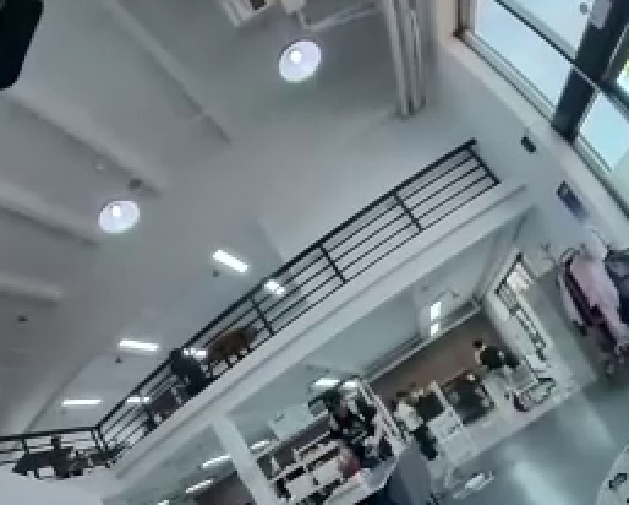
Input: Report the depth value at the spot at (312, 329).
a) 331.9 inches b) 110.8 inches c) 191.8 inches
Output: c) 191.8 inches
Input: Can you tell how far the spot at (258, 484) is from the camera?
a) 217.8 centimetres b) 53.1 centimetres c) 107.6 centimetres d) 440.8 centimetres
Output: d) 440.8 centimetres
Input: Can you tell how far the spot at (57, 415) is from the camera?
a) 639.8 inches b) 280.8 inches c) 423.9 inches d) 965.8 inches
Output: b) 280.8 inches
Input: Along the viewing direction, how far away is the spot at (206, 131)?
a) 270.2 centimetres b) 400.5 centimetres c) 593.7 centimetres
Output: c) 593.7 centimetres
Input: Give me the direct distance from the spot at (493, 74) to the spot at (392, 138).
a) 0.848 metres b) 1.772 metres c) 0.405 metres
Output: b) 1.772 metres
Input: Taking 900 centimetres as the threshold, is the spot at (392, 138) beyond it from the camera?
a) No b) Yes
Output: a) No
